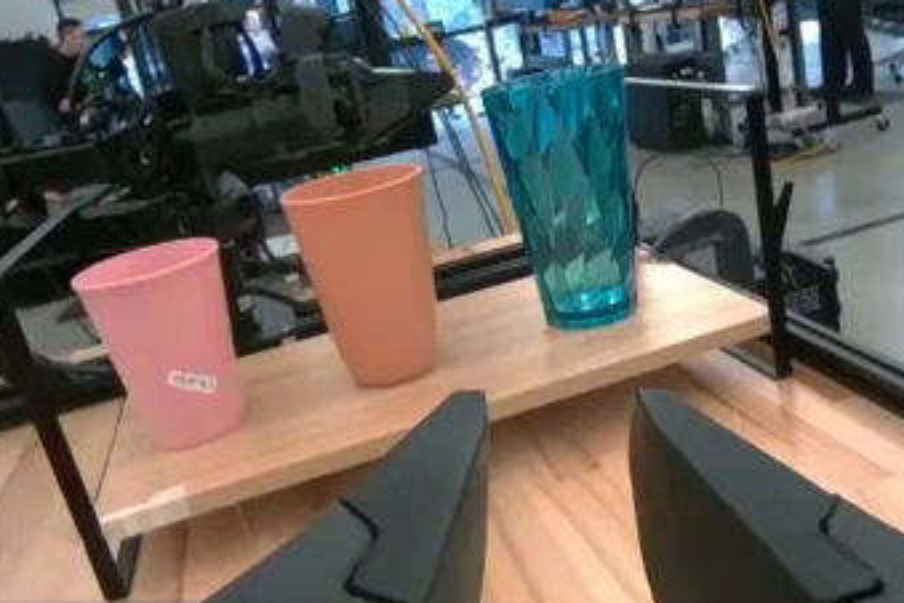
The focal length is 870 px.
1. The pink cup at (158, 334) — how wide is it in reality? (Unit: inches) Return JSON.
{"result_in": 2.6}
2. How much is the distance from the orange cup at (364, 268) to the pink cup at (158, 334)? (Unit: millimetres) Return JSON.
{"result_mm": 118}
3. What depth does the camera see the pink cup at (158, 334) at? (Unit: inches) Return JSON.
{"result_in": 18.6}
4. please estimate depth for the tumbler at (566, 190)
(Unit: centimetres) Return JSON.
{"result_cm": 53.1}
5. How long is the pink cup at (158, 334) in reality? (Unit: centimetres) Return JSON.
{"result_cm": 12.3}
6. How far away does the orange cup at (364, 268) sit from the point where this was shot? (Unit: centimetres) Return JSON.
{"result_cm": 49.8}
